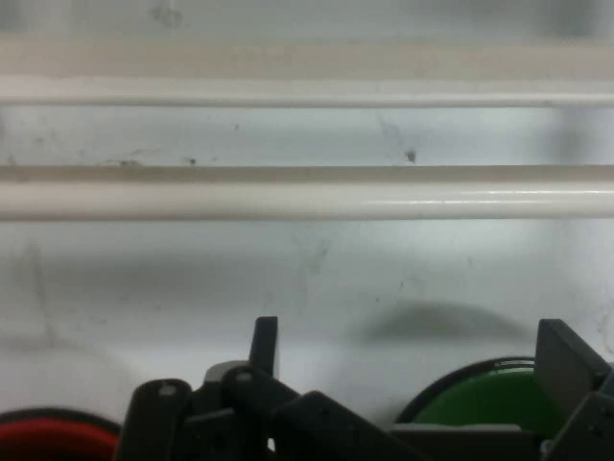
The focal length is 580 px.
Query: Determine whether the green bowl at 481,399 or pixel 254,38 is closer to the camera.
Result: the green bowl at 481,399
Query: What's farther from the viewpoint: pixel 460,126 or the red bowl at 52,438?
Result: Pixel 460,126, by depth.
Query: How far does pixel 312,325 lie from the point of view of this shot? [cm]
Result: 33.7 cm from the camera.
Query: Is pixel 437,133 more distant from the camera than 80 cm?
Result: no
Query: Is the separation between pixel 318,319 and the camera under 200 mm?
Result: no
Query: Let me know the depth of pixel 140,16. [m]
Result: 0.373 m.
